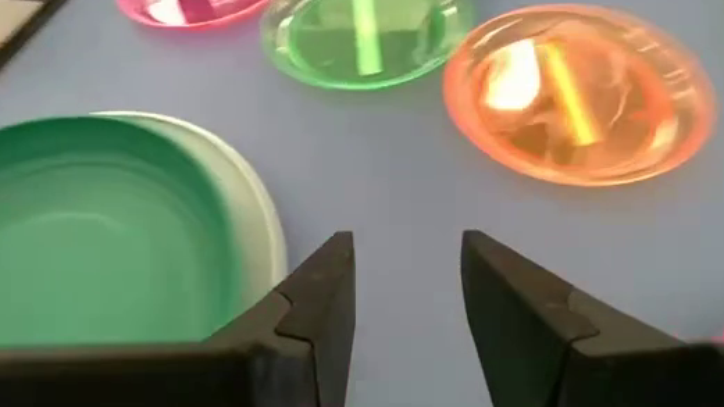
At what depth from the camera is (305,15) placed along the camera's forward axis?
1.338ft

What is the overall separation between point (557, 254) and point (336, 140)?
16.6cm

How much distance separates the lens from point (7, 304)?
0.832 feet

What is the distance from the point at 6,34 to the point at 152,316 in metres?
0.39

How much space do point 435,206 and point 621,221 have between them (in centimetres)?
11.2

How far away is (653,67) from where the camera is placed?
1.113ft

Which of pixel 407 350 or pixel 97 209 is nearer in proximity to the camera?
pixel 407 350

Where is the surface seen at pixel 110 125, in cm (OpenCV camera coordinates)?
(-16.7, -5.2, 29.6)

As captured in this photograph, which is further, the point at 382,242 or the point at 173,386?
the point at 382,242

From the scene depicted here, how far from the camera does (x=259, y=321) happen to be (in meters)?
0.07

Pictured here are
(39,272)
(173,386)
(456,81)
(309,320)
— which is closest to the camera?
(173,386)

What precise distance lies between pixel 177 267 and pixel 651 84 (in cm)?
35.2

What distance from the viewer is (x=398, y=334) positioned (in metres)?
0.24

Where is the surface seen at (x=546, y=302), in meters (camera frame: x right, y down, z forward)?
(0.029, 0.016, 0.071)

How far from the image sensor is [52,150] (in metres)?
0.30

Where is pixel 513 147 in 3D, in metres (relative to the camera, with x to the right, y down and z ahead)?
(0.103, -0.038, 0.304)

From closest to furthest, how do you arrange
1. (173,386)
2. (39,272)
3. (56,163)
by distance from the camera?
(173,386) → (39,272) → (56,163)

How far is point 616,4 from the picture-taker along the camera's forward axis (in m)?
0.39

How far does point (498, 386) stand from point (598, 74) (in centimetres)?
32.4

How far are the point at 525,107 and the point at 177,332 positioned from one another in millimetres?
270

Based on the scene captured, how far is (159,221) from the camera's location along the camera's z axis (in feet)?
0.90

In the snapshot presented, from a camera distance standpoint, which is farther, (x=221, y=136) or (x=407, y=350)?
(x=221, y=136)

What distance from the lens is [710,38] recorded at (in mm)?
355
